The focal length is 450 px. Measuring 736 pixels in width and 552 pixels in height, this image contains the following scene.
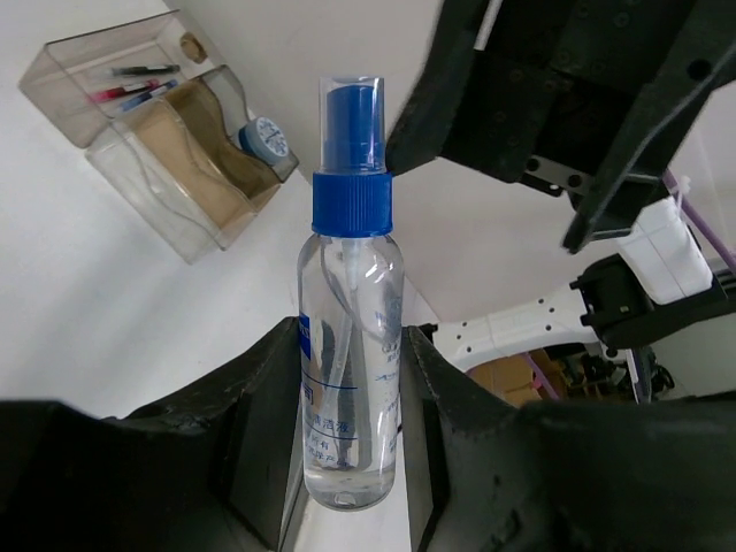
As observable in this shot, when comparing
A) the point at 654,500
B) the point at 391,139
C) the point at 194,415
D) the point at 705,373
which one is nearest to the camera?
the point at 654,500

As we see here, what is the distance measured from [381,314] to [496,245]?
0.757 metres

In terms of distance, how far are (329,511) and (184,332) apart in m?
0.276

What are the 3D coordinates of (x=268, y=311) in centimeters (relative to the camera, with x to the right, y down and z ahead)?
(-12.9, 4.0, 58.8)

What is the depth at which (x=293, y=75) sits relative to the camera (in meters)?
0.711

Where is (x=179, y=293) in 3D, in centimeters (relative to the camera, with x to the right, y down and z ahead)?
(-20.3, 1.5, 48.6)

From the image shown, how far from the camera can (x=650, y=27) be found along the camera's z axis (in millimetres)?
174

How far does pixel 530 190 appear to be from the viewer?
2.504ft

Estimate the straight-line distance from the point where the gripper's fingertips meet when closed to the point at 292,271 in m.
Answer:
0.519

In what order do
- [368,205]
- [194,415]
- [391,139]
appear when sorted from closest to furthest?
1. [194,415]
2. [368,205]
3. [391,139]

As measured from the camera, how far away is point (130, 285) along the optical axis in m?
0.442

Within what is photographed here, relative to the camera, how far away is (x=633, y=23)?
0.175 m

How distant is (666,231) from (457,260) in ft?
1.680

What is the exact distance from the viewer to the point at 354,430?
13.3 cm

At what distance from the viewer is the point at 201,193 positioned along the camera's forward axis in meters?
0.562

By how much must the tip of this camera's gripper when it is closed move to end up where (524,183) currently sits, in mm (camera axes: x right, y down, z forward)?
(82, -63, 68)

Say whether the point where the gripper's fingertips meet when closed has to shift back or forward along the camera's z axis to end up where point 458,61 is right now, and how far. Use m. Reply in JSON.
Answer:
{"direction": "forward", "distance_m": 0.025}

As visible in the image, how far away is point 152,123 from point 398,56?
36.0 cm

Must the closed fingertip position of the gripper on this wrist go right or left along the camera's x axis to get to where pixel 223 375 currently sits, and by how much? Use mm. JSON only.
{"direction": "left", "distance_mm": 24}

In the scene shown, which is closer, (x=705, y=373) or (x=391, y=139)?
(x=391, y=139)

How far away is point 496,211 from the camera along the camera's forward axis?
79.6 centimetres

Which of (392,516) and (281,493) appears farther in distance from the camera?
(392,516)

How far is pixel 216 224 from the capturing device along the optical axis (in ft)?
1.850

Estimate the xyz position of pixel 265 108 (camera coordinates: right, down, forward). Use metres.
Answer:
(-0.173, -0.288, 0.755)

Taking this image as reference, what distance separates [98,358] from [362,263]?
14.47 inches

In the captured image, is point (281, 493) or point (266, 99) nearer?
point (281, 493)

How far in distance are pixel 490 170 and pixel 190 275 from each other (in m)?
0.392
